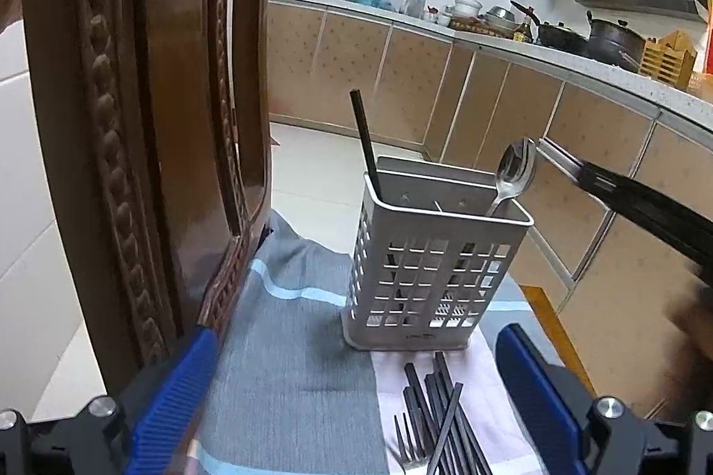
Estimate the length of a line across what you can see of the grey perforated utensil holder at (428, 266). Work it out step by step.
Actual span ≈ 18.1 cm
Edge pixels: (423, 349), (454, 167)
Apparent span = √((454 − 423)² + (349 − 167)²) = 185 px
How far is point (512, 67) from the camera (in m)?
1.301
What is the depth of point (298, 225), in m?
1.322
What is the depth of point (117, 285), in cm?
13.1
